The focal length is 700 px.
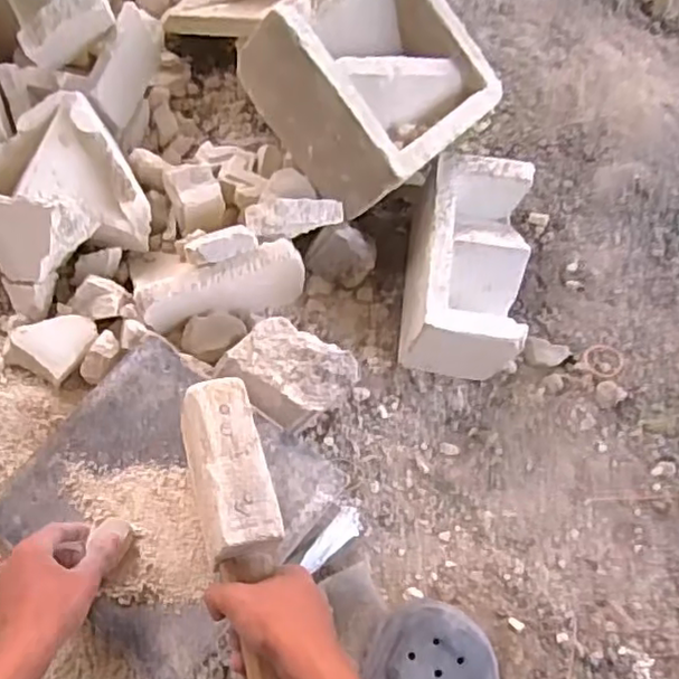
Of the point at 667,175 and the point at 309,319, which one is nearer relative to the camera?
the point at 309,319

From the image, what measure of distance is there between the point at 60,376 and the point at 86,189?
0.647 feet

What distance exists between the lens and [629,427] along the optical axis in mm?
764

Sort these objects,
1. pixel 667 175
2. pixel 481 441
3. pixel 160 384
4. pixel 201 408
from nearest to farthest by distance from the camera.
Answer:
pixel 201 408, pixel 160 384, pixel 481 441, pixel 667 175

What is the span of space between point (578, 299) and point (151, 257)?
0.46 metres

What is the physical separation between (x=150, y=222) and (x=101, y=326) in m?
0.13

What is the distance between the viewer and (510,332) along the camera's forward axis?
27.67 inches

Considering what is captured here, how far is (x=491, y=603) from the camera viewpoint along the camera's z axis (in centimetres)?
67.2

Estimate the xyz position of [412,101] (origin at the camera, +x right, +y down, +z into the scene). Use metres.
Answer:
(0.063, -0.230, 0.771)

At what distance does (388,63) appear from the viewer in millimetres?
745

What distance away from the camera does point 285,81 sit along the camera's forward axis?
731 mm

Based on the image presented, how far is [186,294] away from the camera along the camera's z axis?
69.8 cm

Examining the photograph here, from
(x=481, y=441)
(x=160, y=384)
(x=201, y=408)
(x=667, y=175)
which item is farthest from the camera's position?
(x=667, y=175)

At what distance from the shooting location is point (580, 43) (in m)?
0.98

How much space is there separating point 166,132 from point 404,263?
326mm

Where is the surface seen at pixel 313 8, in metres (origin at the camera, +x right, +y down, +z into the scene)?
(-0.034, -0.314, 0.747)

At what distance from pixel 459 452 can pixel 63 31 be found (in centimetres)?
59.3

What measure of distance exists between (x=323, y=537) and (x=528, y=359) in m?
0.29

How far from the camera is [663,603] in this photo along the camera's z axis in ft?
2.28

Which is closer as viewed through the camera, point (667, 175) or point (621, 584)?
point (621, 584)

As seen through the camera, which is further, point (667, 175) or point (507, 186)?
point (667, 175)

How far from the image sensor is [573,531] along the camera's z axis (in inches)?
28.19

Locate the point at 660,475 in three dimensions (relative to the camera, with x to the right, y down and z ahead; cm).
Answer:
(30.5, 13.9, 74.7)
